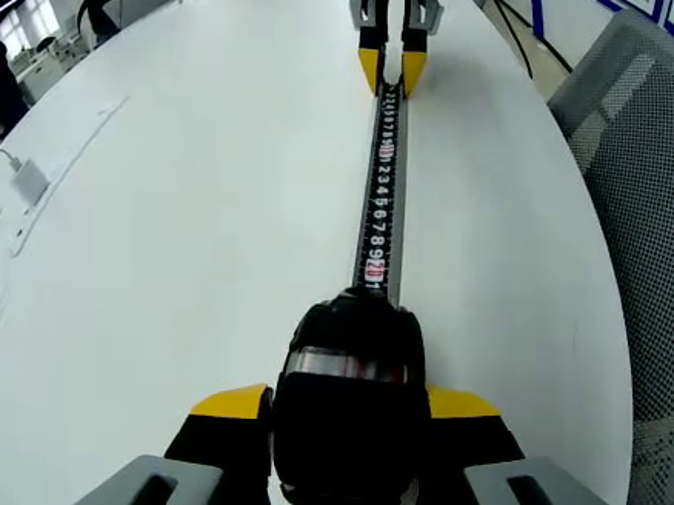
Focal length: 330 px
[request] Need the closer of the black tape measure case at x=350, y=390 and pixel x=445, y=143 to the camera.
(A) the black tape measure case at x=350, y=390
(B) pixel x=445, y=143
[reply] (A)
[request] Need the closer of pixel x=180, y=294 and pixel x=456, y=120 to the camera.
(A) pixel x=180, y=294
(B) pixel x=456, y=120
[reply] (A)
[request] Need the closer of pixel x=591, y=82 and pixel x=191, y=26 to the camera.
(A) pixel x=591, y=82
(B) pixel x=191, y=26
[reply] (A)
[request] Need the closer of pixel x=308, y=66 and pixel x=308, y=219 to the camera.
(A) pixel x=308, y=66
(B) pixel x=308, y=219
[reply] (B)
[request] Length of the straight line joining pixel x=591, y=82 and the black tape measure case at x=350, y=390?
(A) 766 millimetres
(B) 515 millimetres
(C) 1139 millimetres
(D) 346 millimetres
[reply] (D)
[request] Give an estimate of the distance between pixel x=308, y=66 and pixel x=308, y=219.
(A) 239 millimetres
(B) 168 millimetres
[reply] (A)
